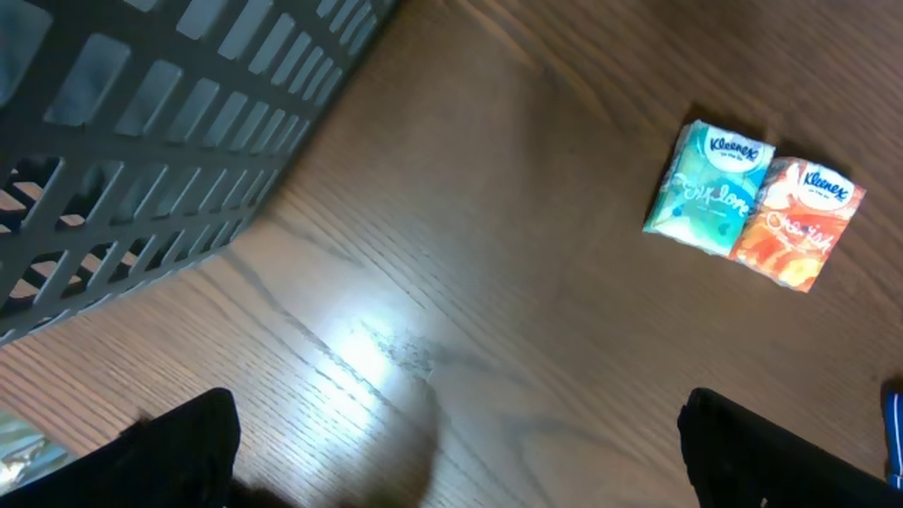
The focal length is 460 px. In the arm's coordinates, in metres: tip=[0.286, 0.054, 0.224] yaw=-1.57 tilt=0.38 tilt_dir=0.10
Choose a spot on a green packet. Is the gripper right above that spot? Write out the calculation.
Green packet: pixel (720, 164)
Spot straight below the gripper: (466, 276)
Error right in the image ≈ 0.157 m
Error up in the image ≈ 0.076 m
Image right, in the arm's axes = (cos(yaw), sin(yaw)) = (cos(-1.57), sin(-1.57)) = (0.001, -1.000)
Image up, in the arm's axes = (-sin(yaw), cos(yaw)) = (1.000, 0.001)
Move = error right × image right + error up × image up = 0.157 × (0.001, -1.000) + 0.076 × (1.000, 0.001) = (0.076, -0.157) m
Target = tip + move = (0.286, 0.054) + (0.076, -0.157) = (0.362, -0.103) m
Distance to move = √(0.076² + (-0.157)²) = 0.174 m
Lined up (within 0.02 m)? 0.174 ≥ 0.02, so no
